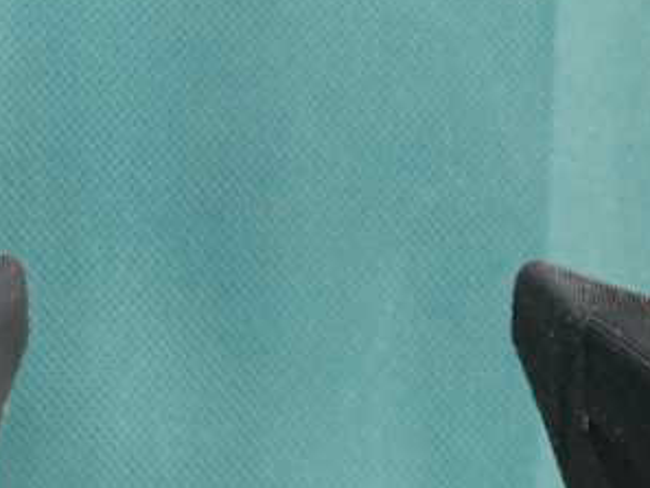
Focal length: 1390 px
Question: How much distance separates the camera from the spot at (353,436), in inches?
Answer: 9.2 inches

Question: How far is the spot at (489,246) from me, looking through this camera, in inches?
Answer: 9.4 inches

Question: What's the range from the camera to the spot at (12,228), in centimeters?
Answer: 22.6 centimeters

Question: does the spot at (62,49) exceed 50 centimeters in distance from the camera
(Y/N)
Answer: N

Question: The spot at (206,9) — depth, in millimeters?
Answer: 232 millimeters

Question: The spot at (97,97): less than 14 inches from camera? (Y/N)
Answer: Y

